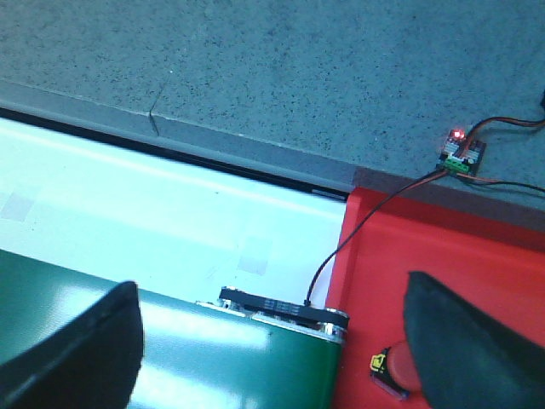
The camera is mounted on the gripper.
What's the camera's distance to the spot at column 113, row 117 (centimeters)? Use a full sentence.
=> The distance between the lens and the spot at column 113, row 117 is 44.2 cm.
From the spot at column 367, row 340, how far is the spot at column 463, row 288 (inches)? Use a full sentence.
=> The Euclidean distance from the spot at column 367, row 340 to the spot at column 463, row 288 measures 4.5 in.
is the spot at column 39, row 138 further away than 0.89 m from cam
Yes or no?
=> No
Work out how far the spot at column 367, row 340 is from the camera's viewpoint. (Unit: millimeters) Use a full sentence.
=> The spot at column 367, row 340 lies at roughly 404 mm from the camera.
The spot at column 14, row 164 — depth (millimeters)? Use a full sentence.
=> From the lens, the spot at column 14, row 164 is about 507 mm away.
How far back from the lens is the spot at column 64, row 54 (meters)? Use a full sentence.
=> Measured from the camera, the spot at column 64, row 54 is 0.460 m away.
